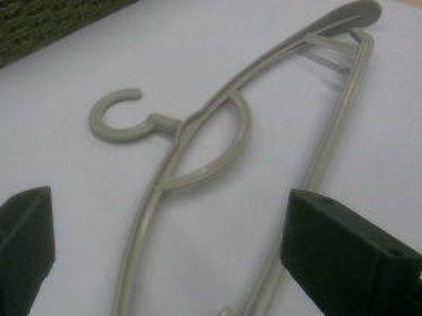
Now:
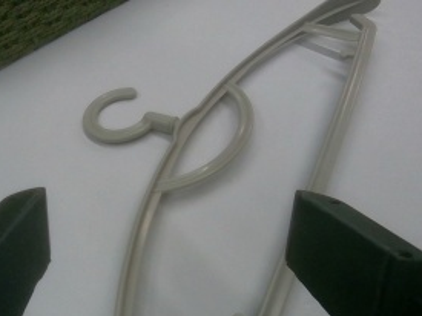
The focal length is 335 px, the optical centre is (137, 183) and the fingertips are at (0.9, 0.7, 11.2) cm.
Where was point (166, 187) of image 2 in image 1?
[166, 186]
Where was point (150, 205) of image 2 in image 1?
[151, 203]
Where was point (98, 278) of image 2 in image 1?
[99, 270]
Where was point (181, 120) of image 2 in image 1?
[183, 123]
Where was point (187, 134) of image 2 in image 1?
[189, 136]
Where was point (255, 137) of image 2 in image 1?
[253, 140]
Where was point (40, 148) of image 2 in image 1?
[47, 143]
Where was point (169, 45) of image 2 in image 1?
[175, 48]
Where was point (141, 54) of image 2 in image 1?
[147, 55]
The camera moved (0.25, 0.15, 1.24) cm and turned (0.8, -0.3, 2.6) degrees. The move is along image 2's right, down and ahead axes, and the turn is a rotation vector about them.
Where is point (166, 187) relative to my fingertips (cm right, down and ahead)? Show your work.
In image 1: (166, 186)
Lens distortion: small
Corrected for the turn = (166, 186) rotated by (-0.8, 0.3, -2.6) degrees = (168, 189)
Parallax in x = 168 - 166 = 2 px, too small to triangulate
Depth ~ 21.6 cm
Right of the camera = (x - centre x) * depth / focal length = (166 - 137) * 21.6 / 335 = 1.9 cm
Down from the camera = (y - centre y) * depth / focal length = (187 - 183) * 21.6 / 335 = 0.3 cm
From the fingertips = (right, down, depth) - fingertips = (1.9, 0.3, 21.6) - (0.9, 0.7, 11.2) = (1.0, -0.4, 10.4) cm
Would closing now pinch that exact spot? no
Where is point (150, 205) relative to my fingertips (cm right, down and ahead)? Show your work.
In image 1: (151, 203)
Lens distortion: small
Corrected for the turn = (151, 203) rotated by (-0.8, 0.3, -2.6) degrees = (154, 207)
Parallax in x = 154 - 150 = 4 px, too small to triangulate
Depth ~ 21.3 cm
Right of the camera = (x - centre x) * depth / focal length = (150 - 137) * 21.3 / 335 = 0.8 cm
Down from the camera = (y - centre y) * depth / focal length = (205 - 183) * 21.3 / 335 = 1.4 cm
From the fingertips = (right, down, depth) - fingertips = (0.8, 1.4, 21.3) - (0.9, 0.7, 11.2) = (-0.1, 0.7, 10.1) cm
Would closing now pinch that exact spot? no
